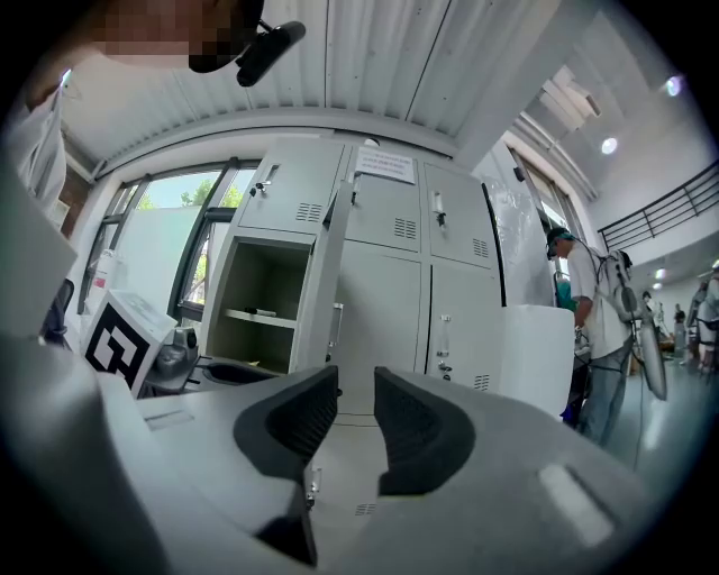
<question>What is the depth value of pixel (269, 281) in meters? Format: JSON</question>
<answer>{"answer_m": 0.765}</answer>
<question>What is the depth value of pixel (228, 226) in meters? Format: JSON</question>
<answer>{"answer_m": 1.222}</answer>
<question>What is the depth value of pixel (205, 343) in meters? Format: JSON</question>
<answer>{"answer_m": 0.343}</answer>
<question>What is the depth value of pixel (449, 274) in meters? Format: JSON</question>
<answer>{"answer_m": 0.466}</answer>
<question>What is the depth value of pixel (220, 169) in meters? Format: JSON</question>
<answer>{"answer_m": 1.295}</answer>
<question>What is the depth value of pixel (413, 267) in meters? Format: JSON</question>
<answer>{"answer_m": 0.456}</answer>
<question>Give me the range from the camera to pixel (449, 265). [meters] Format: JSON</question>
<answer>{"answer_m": 0.473}</answer>
